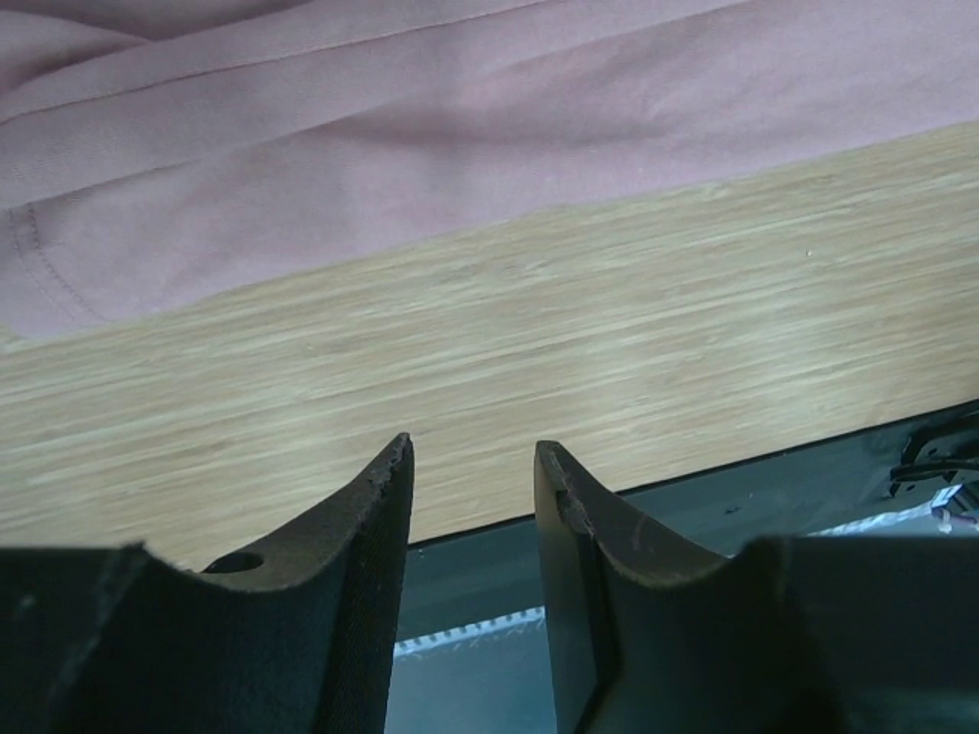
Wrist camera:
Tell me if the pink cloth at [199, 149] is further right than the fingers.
Nope

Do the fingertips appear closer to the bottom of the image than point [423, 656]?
Nope

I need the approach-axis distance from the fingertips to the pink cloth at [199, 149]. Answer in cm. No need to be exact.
Approximately 7 centimeters

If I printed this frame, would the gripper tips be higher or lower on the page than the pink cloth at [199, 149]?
Lower

